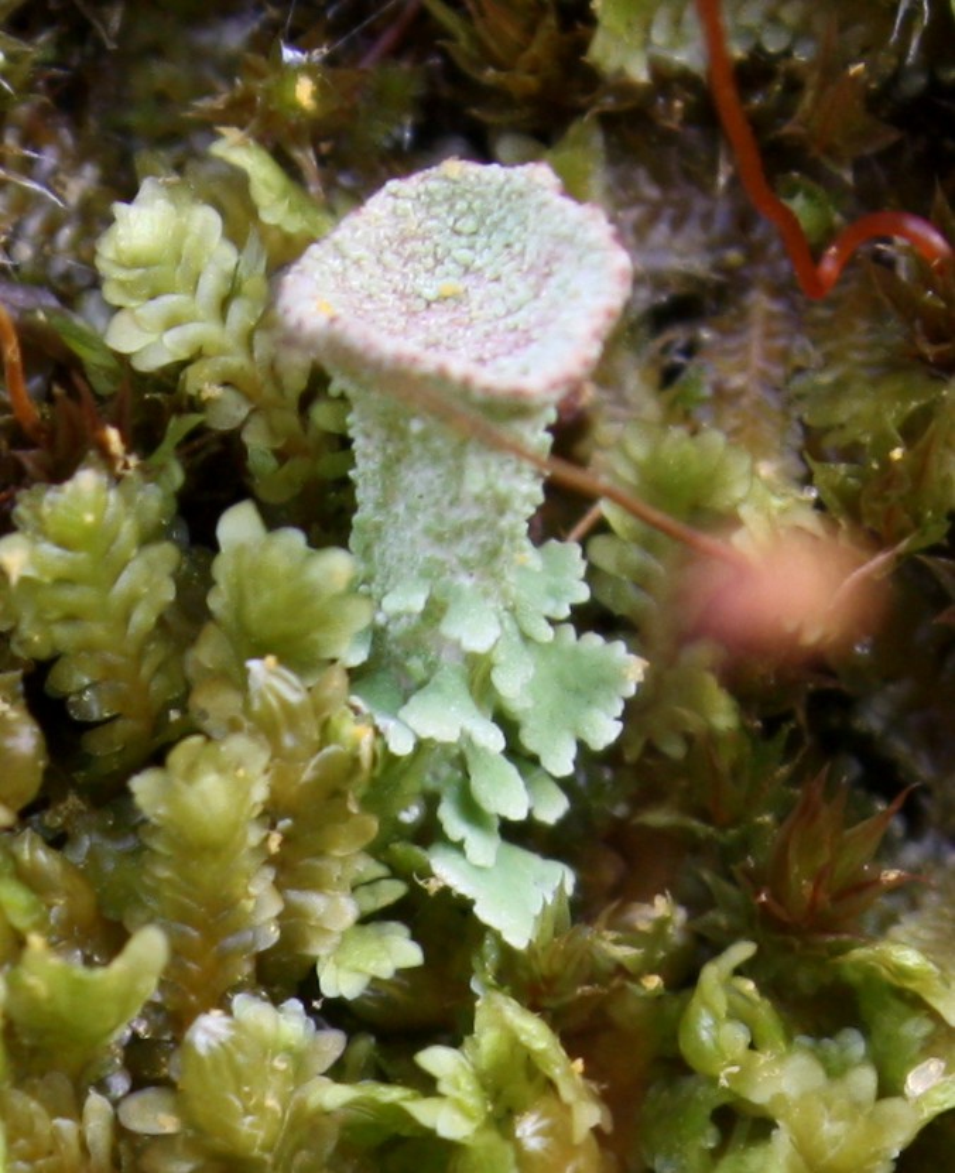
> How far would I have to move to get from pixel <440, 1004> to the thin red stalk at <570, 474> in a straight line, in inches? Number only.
0.4
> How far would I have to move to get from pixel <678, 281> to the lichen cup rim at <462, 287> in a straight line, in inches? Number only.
0.4
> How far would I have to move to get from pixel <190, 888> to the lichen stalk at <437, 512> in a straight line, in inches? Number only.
0.3
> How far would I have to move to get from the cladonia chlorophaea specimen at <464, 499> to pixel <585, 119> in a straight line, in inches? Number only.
0.4
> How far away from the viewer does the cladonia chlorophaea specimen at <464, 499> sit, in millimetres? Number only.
33
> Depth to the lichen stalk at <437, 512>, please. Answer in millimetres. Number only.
34
